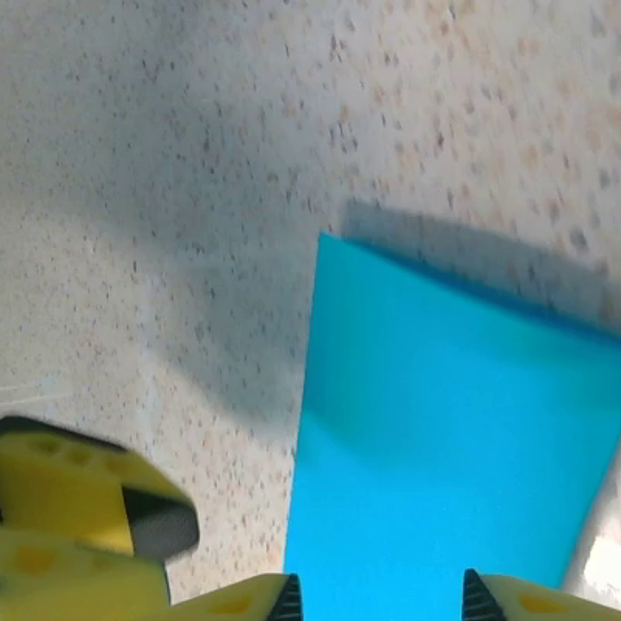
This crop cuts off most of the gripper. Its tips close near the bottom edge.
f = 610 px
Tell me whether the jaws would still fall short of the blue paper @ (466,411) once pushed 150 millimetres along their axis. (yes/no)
No

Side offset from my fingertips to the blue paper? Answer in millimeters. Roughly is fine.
right by 21

